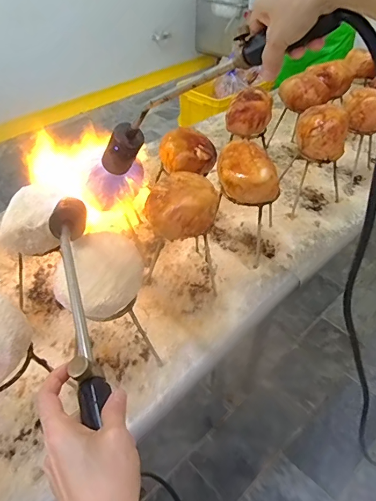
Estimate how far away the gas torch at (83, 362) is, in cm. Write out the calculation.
Endpoints: (64, 199), (96, 430)
Actual size ≈ 27.9 cm
Size in the image = √((96 - 64)² + (430 - 199)²) = 233 px
Focal length ≈ 390 px
Depth = focal length · actual size / size in the image = 390 · 27.9 / 233 = 46.7 cm
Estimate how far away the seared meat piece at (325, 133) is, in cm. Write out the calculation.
Endpoints: (322, 104), (322, 163)
Actual size ≈ 13.2 cm
Size in the image = 163 - 104 = 59 px
Depth = focal length · actual size / size in the image = 390 · 13.2 / 59 = 87.3 cm
